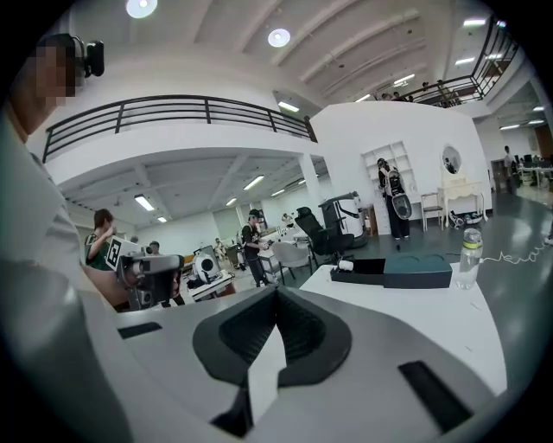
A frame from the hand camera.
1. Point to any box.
(373, 271)
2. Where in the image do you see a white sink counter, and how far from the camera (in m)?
No white sink counter visible.
